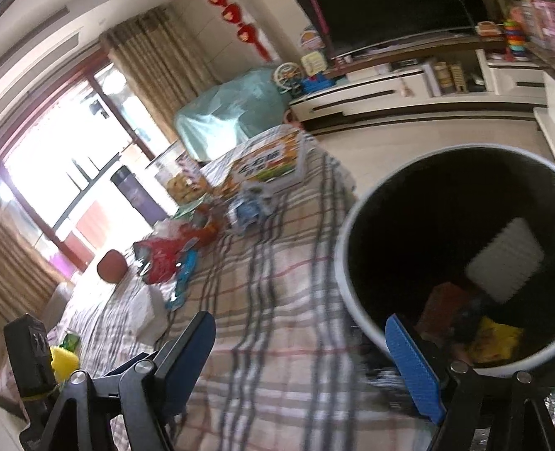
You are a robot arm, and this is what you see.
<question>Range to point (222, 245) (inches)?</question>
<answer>13.1 inches</answer>
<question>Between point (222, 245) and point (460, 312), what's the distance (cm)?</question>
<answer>29.0 centimeters</answer>
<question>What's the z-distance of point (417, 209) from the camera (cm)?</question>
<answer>21.0 centimeters</answer>
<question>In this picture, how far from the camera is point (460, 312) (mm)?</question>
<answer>184 millimeters</answer>
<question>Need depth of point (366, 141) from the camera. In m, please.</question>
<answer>1.442 meters</answer>
